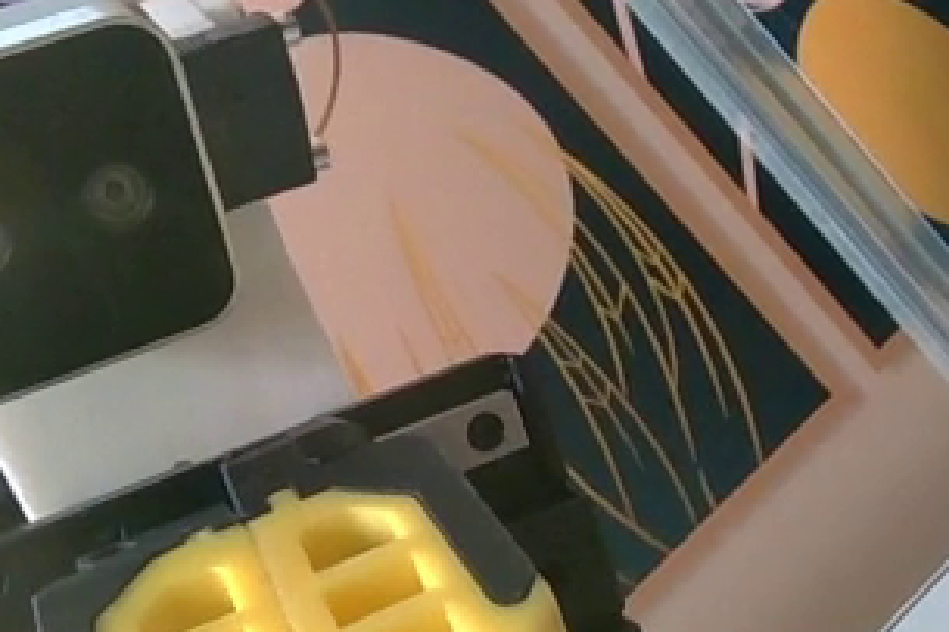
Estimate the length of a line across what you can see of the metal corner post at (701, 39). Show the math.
Actual size: about 5.2 cm
Opposite edges: (676, 61), (742, 4)
Size in pixels = sqrt((742 - 676)^2 + (61 - 4)^2) = 87 px
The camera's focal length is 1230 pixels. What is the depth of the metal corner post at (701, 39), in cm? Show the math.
Depth = focal length * actual size / size in pixels = 1230 * 5.2 / 87 = 73.5 cm
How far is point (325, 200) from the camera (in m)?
0.77
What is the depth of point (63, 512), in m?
0.17
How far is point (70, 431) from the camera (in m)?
0.17
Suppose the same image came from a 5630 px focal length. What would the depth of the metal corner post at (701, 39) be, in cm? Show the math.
Depth = focal length * actual size / size in pixels = 5630 * 5.2 / 87 = 336.5 cm
